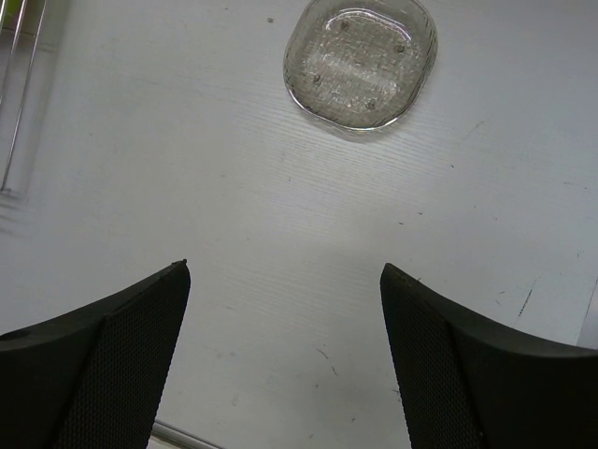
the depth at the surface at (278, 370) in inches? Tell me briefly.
Around 15.8 inches.
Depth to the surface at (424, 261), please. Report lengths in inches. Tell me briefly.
Approximately 14.7 inches.
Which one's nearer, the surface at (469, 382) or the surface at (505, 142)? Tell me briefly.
Looks like the surface at (469, 382).
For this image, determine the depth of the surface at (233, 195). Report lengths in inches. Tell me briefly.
Maybe 16.3 inches.
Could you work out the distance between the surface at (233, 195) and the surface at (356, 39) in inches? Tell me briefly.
Estimated: 8.4 inches.
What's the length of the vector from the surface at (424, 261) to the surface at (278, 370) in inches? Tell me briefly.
The distance is about 7.7 inches.
